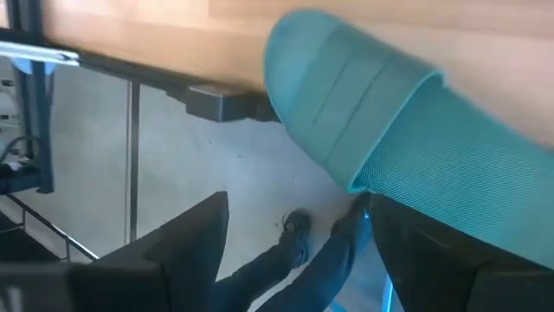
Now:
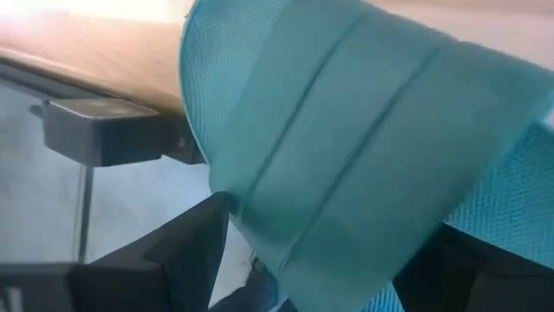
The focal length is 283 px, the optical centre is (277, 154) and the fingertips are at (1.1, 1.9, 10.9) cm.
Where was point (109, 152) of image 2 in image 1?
[224, 113]
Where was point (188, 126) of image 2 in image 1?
[268, 99]
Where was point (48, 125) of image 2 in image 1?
[189, 100]
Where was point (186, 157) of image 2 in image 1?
[261, 118]
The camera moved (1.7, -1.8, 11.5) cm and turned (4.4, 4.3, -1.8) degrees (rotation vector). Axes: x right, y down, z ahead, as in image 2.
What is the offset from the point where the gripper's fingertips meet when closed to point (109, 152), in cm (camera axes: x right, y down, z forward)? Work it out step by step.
Same point in image 1: (224, 113)
Lens distortion: small
With the camera's turn undone = (224, 113) rotated by (-4.4, -4.3, 1.8) degrees = (203, 133)
Disparity in x = 203 - 109 = 94 px
Pixels from centre = 203 - 277 = -74 px
Depth = (focal length * move right - pixels from centre * move ahead) / disparity = (283 * 1.7 - (-74) * 11.5) / 94 = (481.1 - (-851)) / 94 = 1332.1 / 94 = 14.2 cm
Right of the camera = (x - centre x) * depth / focal length = (109 - 277) * 14.2 / 283 = -8.4 cm
Down from the camera = (y - centre y) * depth / focal length = (152 - 154) * 14.2 / 283 = -0.1 cm
Offset = (right, down, depth) - fingertips = (-8.4, -0.1, 14.2) - (1.1, 1.9, 10.9) = (-9.5, -2.0, 3.3) cm
Between the fingers? no
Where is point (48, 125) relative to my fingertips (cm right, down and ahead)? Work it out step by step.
Same point in image 1: (189, 100)
Lens distortion: small
With the camera's turn undone = (189, 100) rotated by (-4.4, -4.3, 1.8) degrees = (168, 118)
Disparity in x = 168 - 48 = 120 px
Pixels from centre = 168 - 277 = -109 px
Depth = (focal length * move right - pixels from centre * move ahead) / disparity = (283 * 1.7 - (-109) * 11.5) / 120 = (481.1 - (-1253.5)) / 120 = 1734.6 / 120 = 14.5 cm
Right of the camera ~ -11.9 cm
Down from the camera ~ -1.5 cm
Offset = (right, down, depth) - fingertips = (-11.9, -1.5, 14.5) - (1.1, 1.9, 10.9) = (-13.0, -3.4, 3.6) cm
Between the fingers? no
